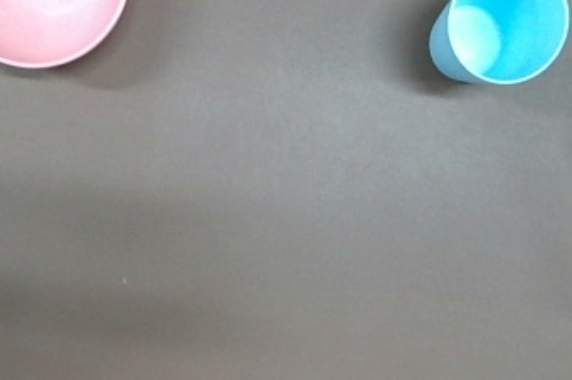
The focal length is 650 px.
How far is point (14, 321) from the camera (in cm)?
52.2
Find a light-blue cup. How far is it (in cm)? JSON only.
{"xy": [500, 31], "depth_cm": 47.7}
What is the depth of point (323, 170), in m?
0.501
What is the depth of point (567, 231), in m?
0.509
